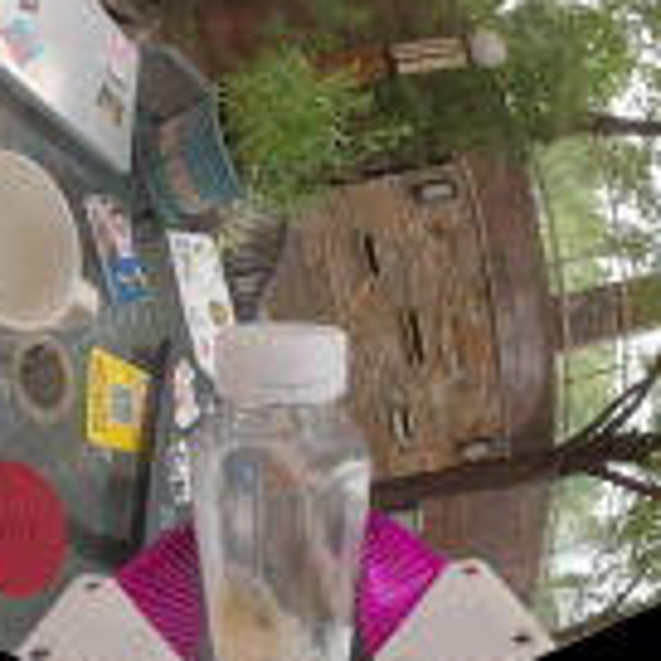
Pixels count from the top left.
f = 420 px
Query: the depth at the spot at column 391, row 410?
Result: 356 centimeters
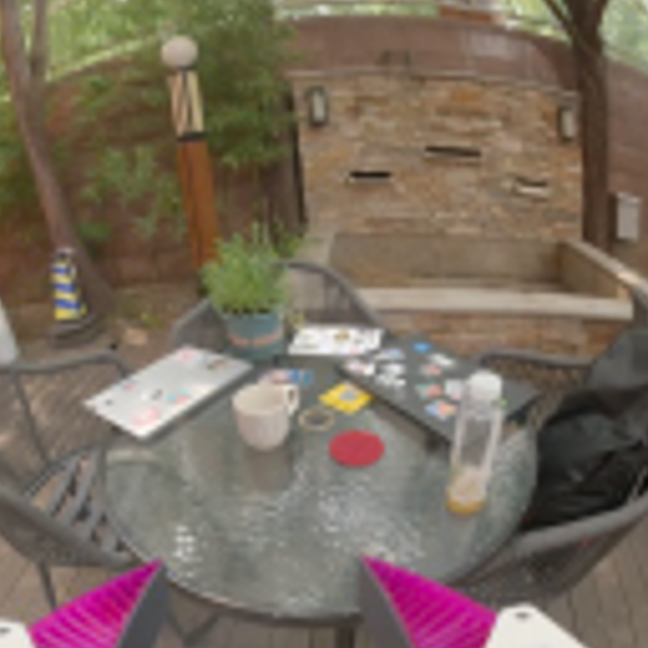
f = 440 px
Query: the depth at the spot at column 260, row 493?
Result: 62 centimeters
